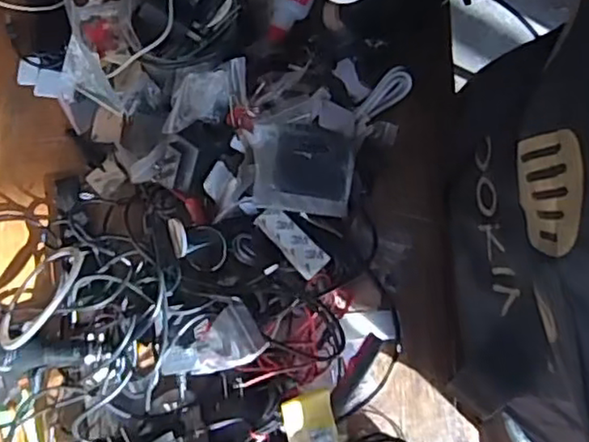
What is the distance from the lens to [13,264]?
53.7 cm

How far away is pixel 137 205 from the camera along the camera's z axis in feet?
1.706

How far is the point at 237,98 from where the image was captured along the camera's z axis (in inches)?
20.00

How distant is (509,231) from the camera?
36.8cm

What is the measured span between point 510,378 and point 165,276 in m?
0.250

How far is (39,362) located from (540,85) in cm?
40.7

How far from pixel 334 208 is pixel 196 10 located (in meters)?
0.212

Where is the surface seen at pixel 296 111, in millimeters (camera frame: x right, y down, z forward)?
(1, -89, 507)

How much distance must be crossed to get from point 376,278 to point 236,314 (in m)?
0.117

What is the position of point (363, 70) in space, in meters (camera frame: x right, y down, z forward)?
(0.060, -0.134, 0.555)

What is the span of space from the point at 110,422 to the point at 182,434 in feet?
0.196

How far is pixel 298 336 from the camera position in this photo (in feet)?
1.635

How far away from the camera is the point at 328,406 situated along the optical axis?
455mm

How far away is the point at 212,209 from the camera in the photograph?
530 millimetres

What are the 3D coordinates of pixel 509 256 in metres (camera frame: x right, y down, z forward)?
(0.121, 0.018, 0.374)

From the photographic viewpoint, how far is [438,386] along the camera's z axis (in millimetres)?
514

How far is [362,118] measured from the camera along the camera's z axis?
1.787 ft
